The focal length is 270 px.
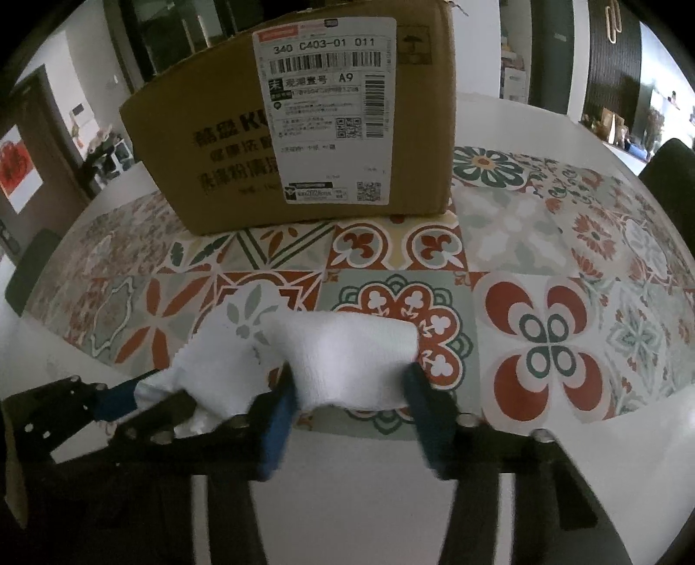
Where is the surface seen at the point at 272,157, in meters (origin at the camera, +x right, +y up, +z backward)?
(-0.051, 0.092, -0.151)

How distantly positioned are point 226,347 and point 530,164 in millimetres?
340

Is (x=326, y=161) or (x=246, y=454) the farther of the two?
(x=326, y=161)

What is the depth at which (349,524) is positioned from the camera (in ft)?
0.292

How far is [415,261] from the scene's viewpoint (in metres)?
0.166

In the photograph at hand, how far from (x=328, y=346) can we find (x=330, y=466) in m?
0.058

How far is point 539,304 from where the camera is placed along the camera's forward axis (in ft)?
0.440

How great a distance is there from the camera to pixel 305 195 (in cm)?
17.7

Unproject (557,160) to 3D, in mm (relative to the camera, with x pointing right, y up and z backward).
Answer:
(259, 175, -227)

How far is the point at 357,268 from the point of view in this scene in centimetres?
16.9

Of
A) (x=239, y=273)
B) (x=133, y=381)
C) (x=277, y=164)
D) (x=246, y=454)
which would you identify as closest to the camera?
(x=246, y=454)

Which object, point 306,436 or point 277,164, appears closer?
point 306,436

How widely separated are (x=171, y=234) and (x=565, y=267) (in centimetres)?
36.8

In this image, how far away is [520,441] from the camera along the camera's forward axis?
0.062m

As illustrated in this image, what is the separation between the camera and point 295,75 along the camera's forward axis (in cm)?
10.4

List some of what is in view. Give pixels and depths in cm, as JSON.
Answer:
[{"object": "thicker white towel", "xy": [348, 352], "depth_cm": 11.0}]

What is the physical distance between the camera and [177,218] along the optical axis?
259mm

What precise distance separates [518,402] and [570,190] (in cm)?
23.5
